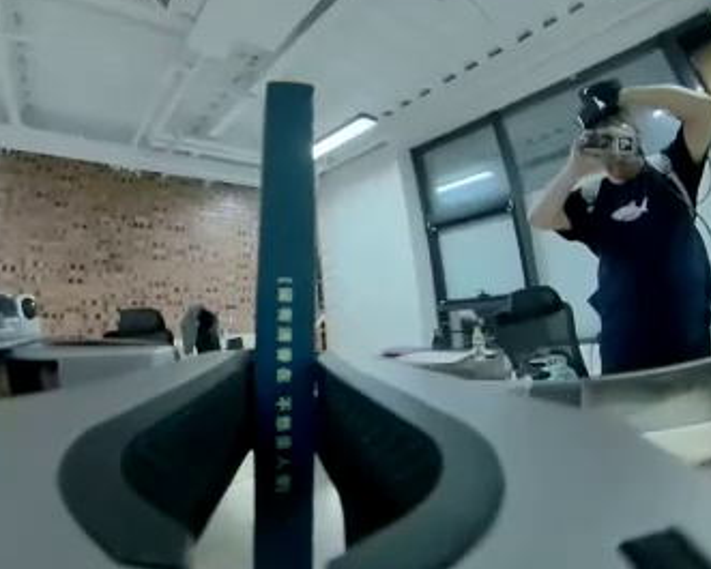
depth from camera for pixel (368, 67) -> about 2.3 m
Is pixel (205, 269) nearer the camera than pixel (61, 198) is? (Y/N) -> N
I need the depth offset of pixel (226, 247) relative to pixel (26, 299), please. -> about 3.2 m
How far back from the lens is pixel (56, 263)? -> about 2.2 m
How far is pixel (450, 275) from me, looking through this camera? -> about 3.4 m
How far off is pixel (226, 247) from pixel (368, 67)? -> about 2.4 m
